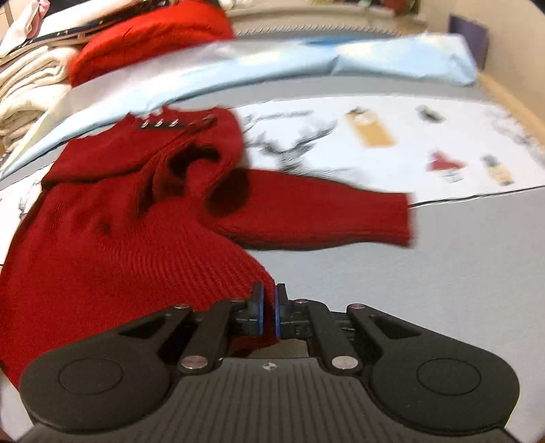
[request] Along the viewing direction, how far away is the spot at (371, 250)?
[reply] approximately 26.8 cm
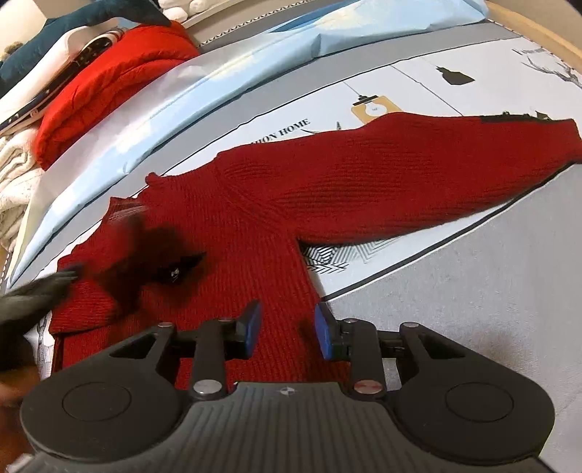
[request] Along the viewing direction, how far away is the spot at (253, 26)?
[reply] approximately 78.3 cm
